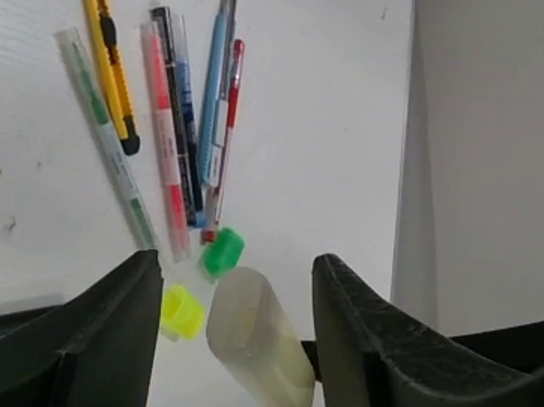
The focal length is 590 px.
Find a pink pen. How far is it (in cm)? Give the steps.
Pixel: (149, 32)
Endpoints: (149, 23), (182, 259)
Apparent span = √((182 − 149)² + (259 − 23)²) = 238 px
Actual span ≈ 15.4 cm
Depth = focal length × actual span / apparent span = 590 × 15.4 / 238 = 38.2 cm
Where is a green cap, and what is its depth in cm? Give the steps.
Pixel: (221, 254)
Endpoints: (207, 271), (239, 235)
Apparent span = √((239 − 207)² + (271 − 235)²) = 48 px
Actual span ≈ 3.5 cm
Depth = focal length × actual span / apparent span = 590 × 3.5 / 48 = 43.0 cm
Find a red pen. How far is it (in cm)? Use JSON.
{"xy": [215, 194], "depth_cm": 41.8}
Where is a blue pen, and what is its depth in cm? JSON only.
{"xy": [215, 116], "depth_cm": 40.8}
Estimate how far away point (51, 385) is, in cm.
7.5
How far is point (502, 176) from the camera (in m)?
0.79
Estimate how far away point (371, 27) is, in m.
0.67
